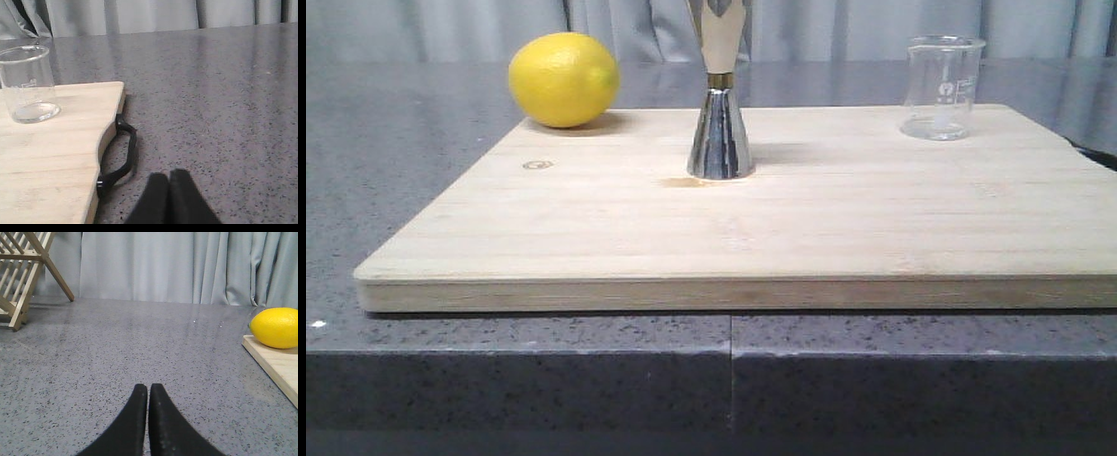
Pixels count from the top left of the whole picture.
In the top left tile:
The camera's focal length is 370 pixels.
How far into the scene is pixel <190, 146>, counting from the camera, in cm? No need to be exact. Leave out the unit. 32
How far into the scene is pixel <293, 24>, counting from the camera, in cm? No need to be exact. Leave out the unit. 69
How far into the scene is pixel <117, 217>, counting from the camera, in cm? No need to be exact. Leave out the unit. 25
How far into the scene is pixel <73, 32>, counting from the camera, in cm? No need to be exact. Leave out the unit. 75
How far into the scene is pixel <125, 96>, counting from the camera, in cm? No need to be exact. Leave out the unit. 43
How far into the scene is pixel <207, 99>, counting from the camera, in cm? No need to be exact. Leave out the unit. 41
